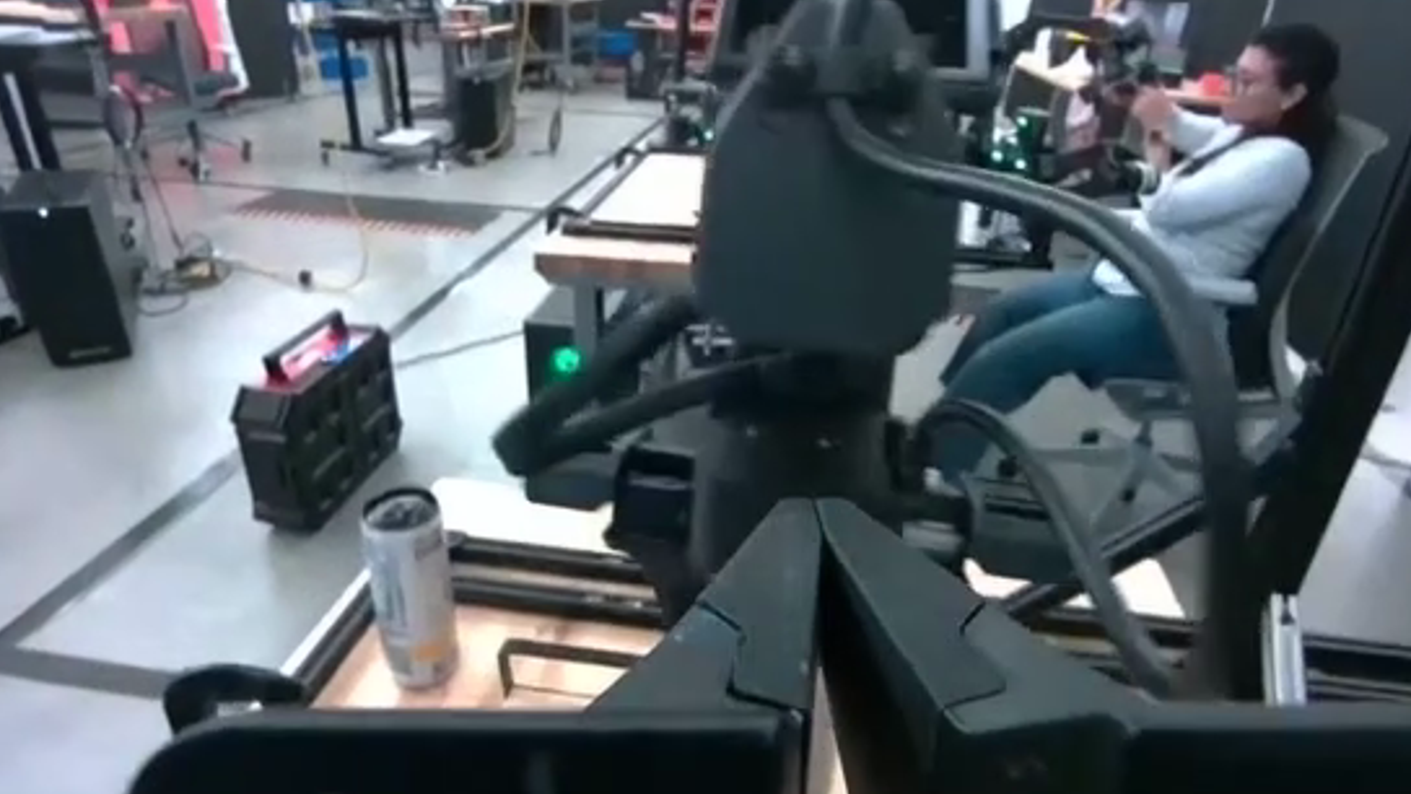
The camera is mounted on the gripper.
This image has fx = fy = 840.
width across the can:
5.4 cm
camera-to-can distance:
59.7 cm
